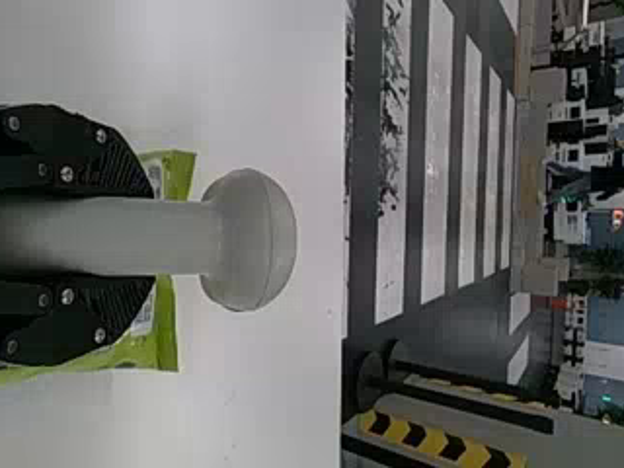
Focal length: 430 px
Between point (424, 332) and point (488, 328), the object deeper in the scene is point (488, 328).
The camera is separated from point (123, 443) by 0.3 meters.
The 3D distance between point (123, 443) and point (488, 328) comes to 5.2 meters.
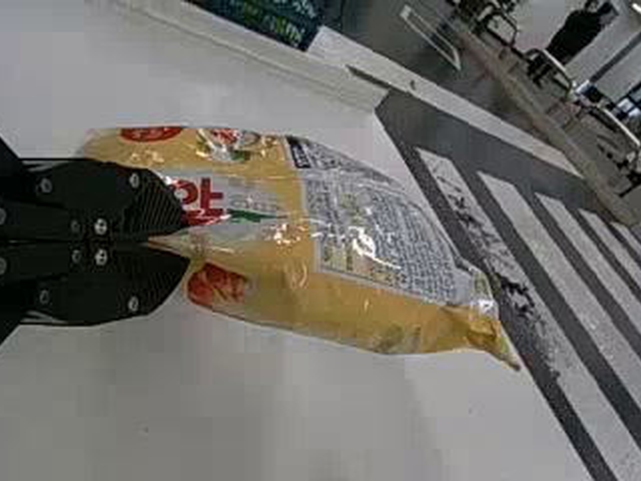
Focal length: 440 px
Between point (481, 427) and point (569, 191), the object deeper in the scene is point (569, 191).
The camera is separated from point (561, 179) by 5.0 meters.
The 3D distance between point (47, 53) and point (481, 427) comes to 0.5 meters.
